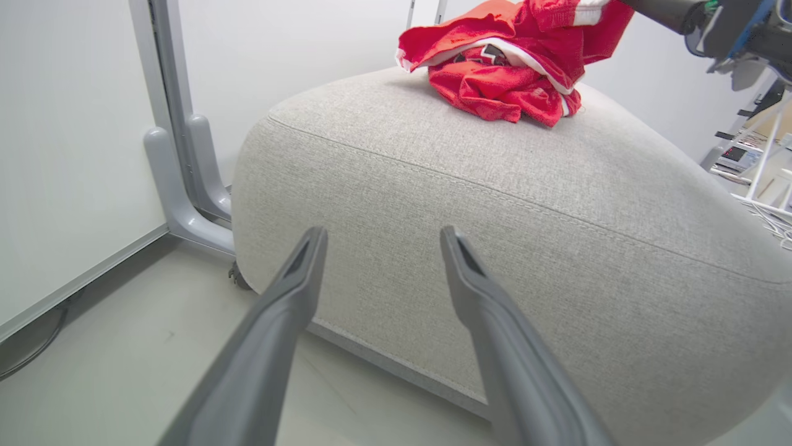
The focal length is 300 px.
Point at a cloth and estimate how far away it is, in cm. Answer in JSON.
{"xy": [504, 54], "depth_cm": 30.9}
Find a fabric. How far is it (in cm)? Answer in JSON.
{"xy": [639, 267], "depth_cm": 21.4}
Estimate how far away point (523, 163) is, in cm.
25.5
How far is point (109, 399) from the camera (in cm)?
35.5
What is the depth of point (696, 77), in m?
0.912
